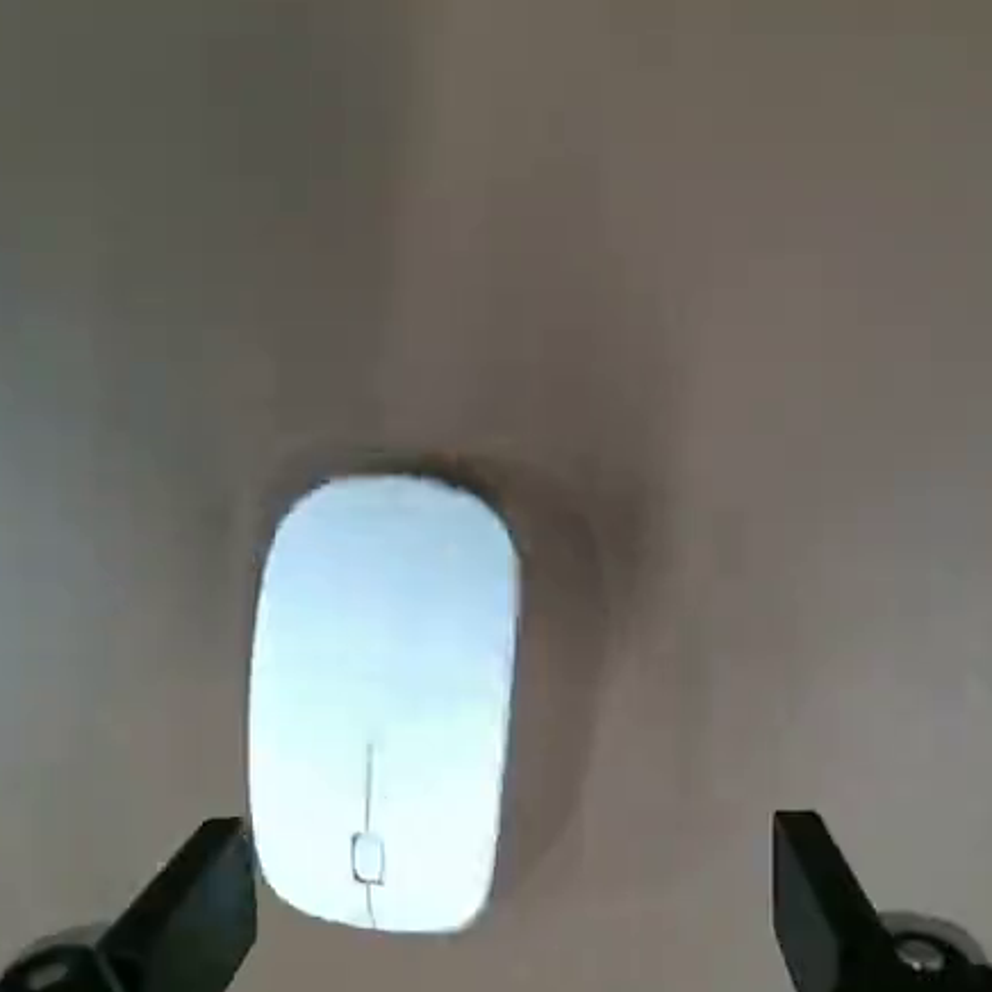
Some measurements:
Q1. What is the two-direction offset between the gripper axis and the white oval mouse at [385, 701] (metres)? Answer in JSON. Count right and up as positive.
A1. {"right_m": -0.029, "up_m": 0.013}

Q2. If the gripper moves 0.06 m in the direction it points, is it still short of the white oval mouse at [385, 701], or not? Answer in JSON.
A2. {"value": false}

